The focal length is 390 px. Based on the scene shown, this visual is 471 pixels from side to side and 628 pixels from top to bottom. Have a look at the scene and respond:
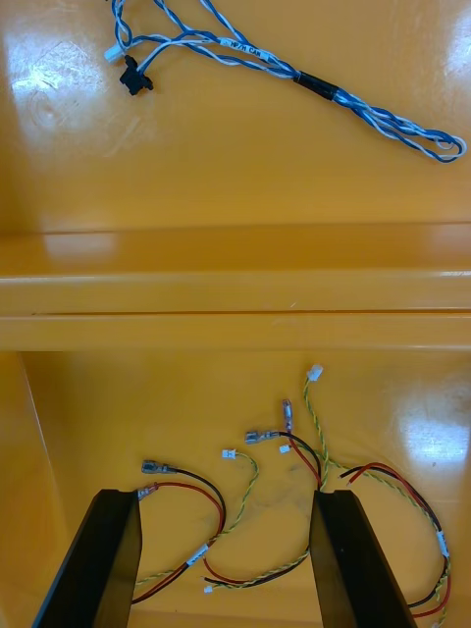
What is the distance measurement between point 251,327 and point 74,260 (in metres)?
0.077

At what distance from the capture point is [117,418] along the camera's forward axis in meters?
0.238

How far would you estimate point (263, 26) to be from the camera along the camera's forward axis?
0.518 feet

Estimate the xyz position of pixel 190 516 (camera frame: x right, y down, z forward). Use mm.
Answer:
(-25, 139, 263)

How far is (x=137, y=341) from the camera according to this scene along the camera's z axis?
0.146 meters

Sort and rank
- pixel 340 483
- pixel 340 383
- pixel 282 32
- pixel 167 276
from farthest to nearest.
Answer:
pixel 340 483
pixel 340 383
pixel 282 32
pixel 167 276

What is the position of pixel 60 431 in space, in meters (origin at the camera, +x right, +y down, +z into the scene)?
(-0.106, 0.075, 0.246)

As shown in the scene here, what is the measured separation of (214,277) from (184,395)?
113mm

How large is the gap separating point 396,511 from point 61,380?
228mm

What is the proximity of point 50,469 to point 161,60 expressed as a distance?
0.250 meters

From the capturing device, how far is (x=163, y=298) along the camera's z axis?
0.458ft

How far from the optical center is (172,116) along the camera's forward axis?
0.568 feet

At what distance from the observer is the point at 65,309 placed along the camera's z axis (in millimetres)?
144

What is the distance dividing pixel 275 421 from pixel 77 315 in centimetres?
13.5

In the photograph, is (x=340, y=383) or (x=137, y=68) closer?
(x=137, y=68)

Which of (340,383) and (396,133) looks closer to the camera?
(396,133)

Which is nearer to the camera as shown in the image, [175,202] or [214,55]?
[214,55]

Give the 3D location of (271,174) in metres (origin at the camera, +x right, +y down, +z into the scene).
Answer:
(0.020, -0.065, 0.179)

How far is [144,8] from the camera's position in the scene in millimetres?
158

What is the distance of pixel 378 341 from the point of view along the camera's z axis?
0.454 ft

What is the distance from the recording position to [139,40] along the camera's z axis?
162mm

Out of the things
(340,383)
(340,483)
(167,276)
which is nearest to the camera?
(167,276)

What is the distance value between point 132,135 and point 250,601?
0.329m
